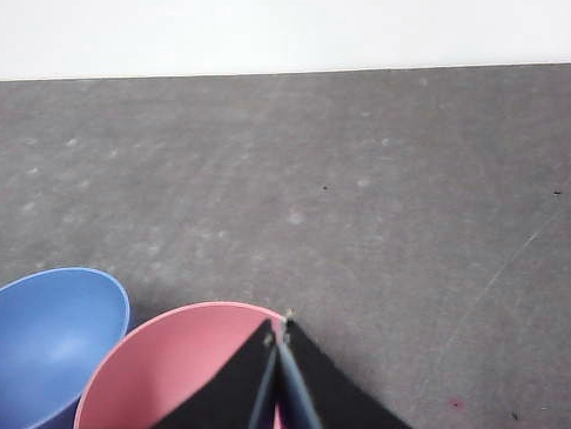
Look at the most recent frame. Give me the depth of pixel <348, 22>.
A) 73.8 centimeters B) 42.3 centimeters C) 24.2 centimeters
A)
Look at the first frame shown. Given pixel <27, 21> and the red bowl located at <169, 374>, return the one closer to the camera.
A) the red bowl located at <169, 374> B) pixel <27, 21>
A)
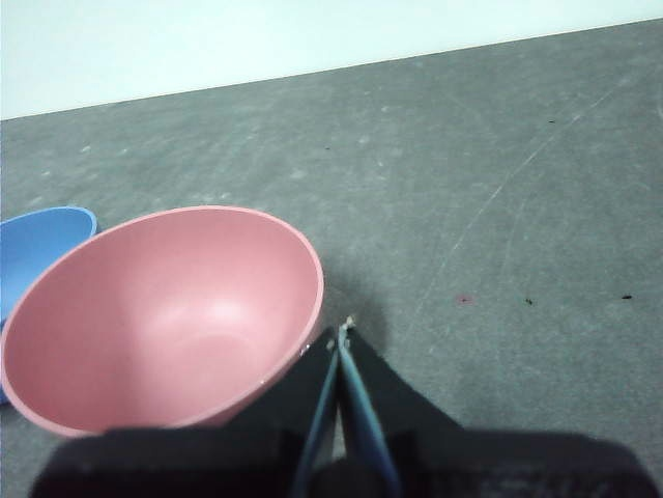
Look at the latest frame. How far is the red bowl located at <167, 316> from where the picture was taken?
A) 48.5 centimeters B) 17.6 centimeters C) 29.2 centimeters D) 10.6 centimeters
C)
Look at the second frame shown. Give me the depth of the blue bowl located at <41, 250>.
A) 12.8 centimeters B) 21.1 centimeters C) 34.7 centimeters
C)
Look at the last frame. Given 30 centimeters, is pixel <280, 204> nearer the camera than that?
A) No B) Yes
A)
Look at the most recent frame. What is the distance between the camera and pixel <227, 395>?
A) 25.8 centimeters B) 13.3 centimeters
A)
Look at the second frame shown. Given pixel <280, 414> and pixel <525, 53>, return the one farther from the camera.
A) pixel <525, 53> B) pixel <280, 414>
A)
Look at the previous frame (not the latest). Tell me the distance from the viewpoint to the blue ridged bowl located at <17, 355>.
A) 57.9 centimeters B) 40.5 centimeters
B)
